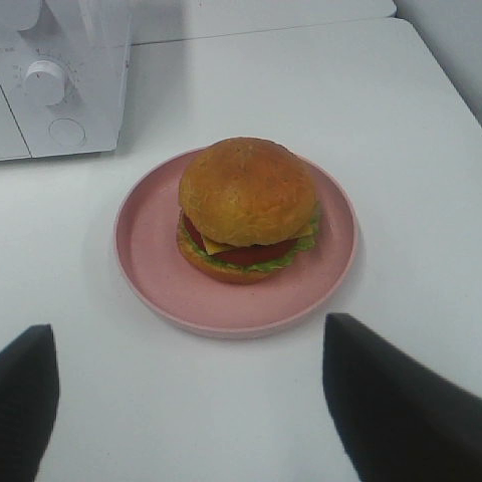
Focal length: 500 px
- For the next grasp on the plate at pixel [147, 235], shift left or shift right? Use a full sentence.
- In this image, the plate at pixel [147, 235] sits on the gripper's left.
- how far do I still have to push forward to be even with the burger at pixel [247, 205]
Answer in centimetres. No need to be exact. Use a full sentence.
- The forward distance from the fingertips along the gripper's pointing direction to the burger at pixel [247, 205] is 24 centimetres.
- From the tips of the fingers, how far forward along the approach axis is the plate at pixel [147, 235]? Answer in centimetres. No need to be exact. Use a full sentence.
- The approach depth from the fingertips to the plate at pixel [147, 235] is about 33 centimetres.
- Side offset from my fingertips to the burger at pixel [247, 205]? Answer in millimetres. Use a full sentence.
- Relative to the jaws, the side-to-side position of the burger at pixel [247, 205] is 51 millimetres right.
